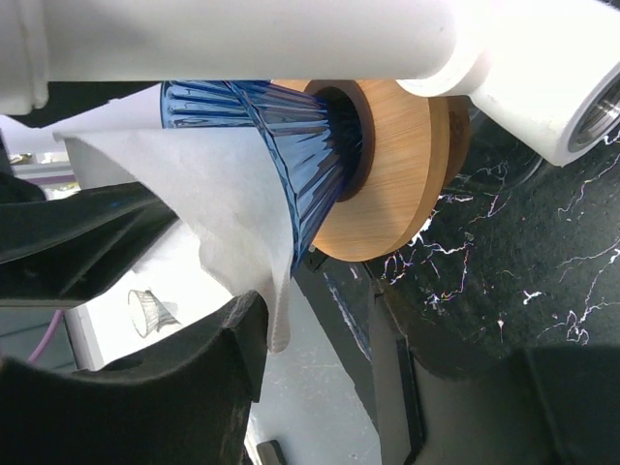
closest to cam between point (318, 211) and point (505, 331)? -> point (318, 211)
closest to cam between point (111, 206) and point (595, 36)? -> point (595, 36)
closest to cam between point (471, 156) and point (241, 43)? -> point (241, 43)
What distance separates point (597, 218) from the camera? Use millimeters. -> 235
